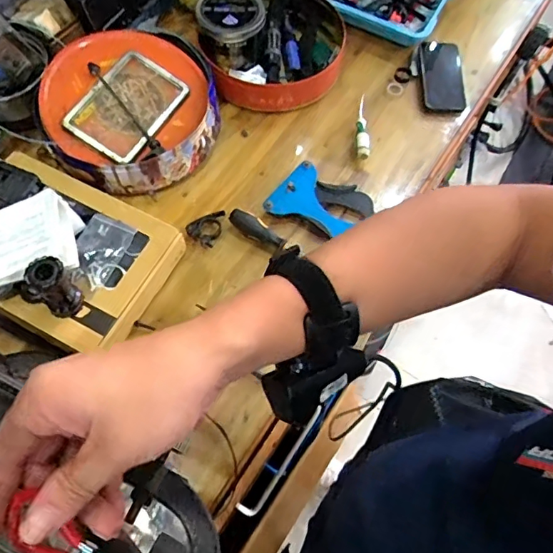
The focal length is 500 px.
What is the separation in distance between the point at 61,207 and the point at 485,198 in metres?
0.57

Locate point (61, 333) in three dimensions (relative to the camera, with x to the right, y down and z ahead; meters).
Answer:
(-0.290, 0.076, 0.672)

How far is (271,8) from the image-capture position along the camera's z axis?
0.98 meters

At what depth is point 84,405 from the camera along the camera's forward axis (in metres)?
0.24

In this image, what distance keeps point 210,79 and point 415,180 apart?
1.332 ft

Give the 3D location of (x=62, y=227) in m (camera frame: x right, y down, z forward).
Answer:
(-0.292, -0.068, 0.679)

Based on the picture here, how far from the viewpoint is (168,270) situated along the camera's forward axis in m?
0.75

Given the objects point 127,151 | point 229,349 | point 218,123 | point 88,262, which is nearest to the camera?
point 229,349

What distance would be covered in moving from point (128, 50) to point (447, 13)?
724mm

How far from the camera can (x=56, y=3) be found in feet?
2.79

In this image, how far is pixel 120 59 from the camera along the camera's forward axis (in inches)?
32.78

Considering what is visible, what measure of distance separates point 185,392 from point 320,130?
2.471ft

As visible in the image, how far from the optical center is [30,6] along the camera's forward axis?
0.87 metres

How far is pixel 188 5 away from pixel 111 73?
0.913ft

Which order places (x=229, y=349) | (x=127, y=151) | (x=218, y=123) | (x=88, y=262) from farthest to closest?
(x=218, y=123), (x=127, y=151), (x=88, y=262), (x=229, y=349)

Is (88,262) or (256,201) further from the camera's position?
(256,201)

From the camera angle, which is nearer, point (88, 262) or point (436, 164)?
point (88, 262)

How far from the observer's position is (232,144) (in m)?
0.90

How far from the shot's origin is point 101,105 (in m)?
0.81

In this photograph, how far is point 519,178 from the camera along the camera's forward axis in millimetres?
2141

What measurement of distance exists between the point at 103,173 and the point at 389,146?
0.51 metres

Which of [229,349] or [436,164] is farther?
[436,164]

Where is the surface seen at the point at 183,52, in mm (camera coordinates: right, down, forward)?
(-163, -394, 869)
